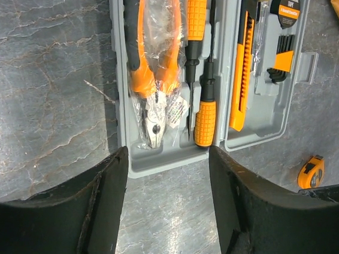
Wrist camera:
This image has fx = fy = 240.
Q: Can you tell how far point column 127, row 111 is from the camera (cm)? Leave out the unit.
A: 21.0
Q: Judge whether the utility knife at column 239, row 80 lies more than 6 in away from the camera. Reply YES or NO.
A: YES.
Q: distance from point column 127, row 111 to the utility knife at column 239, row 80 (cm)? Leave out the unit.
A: 13.5
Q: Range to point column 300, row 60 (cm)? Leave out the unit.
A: 30.9
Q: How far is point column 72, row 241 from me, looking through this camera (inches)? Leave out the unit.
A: 2.6
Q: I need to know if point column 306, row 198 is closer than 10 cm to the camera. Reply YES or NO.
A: YES.
